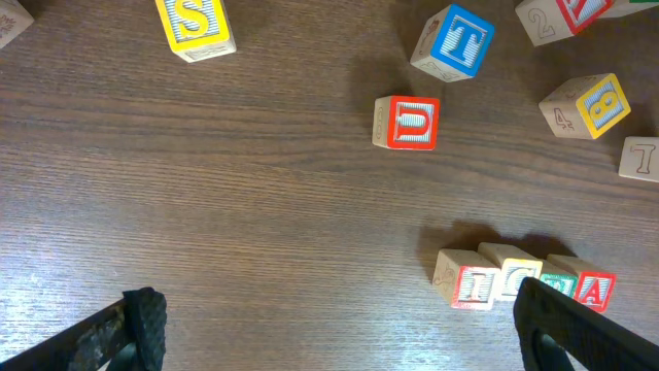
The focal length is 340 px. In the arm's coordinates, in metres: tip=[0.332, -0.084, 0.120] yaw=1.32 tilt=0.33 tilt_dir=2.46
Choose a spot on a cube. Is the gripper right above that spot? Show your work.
Cube: at (584, 107)
Spot straight below the gripper: (301, 205)
Error right in the picture ≈ 0.174 m
Error up in the picture ≈ 0.066 m
Picture right, in the arm's axes = (cos(yaw), sin(yaw)) = (cos(1.32), sin(1.32)) = (0.248, 0.969)
Picture up, in the arm's axes = (-sin(yaw), cos(yaw)) = (-0.969, 0.248)
Move = error right · picture right + error up · picture up = 0.174 · (0.248, 0.969) + 0.066 · (-0.969, 0.248) = (-0.021, 0.185) m
Target = tip + move = (0.332, -0.084) + (-0.021, 0.185) = (0.311, 0.101) m
Distance to move = √((-0.021)² + 0.185²) = 0.186 m
Lined up (within 0.02 m)? 0.186 ≥ 0.02, so no
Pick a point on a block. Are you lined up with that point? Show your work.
Block: at (456, 36)
Spot straight below the gripper: (301, 205)
Error right in the picture ≈ 0.085 m
Error up in the picture ≈ 0.102 m
Picture right, in the arm's axes = (cos(yaw), sin(yaw)) = (cos(1.32), sin(1.32)) = (0.248, 0.969)
Picture up, in the arm's axes = (-sin(yaw), cos(yaw)) = (-0.969, 0.248)
Move = error right · picture right + error up · picture up = 0.085 · (0.248, 0.969) + 0.102 · (-0.969, 0.248) = (-0.078, 0.108) m
Target = tip + move = (0.332, -0.084) + (-0.078, 0.108) = (0.254, 0.024) m
Distance to move = √((-0.078)² + 0.108²) = 0.133 m
Lined up (within 0.02 m)? 0.133 ≥ 0.02, so no
